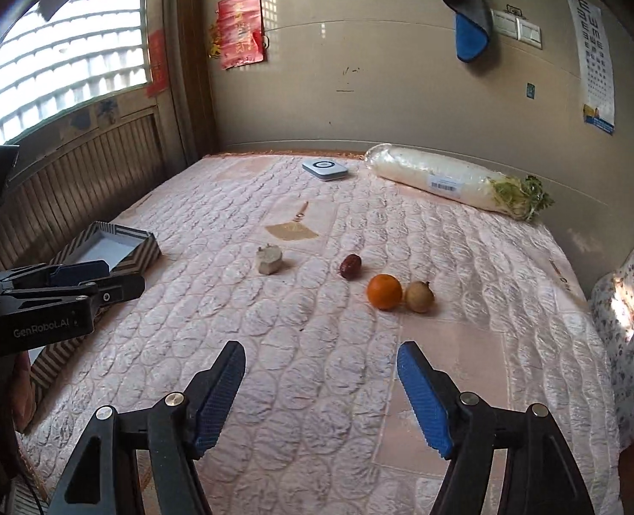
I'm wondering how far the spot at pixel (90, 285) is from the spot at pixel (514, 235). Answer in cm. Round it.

48

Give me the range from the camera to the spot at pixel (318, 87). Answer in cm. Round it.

67

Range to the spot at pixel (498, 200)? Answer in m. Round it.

0.34

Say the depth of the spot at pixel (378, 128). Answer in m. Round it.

0.71

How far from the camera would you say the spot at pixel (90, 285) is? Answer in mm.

111

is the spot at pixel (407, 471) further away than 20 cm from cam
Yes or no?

no

